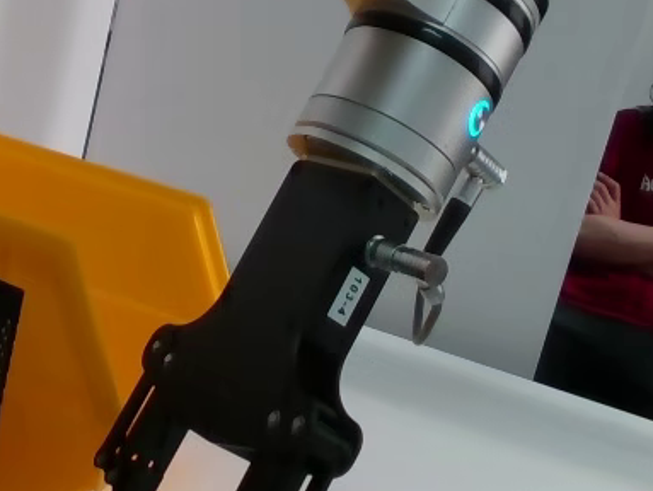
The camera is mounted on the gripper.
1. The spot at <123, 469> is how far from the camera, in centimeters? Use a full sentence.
The spot at <123, 469> lies at roughly 33.3 centimeters from the camera.
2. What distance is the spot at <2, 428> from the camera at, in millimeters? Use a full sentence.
From the lens, the spot at <2, 428> is about 397 millimeters away.
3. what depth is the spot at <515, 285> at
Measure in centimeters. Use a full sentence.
From the lens, the spot at <515, 285> is about 81.2 centimeters away.
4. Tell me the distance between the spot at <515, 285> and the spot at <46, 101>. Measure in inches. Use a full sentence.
The distance of the spot at <515, 285> from the spot at <46, 101> is about 15.1 inches.
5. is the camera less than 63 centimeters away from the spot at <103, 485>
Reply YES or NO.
YES
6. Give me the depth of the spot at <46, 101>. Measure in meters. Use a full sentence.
The spot at <46, 101> sits 0.761 meters from the camera.
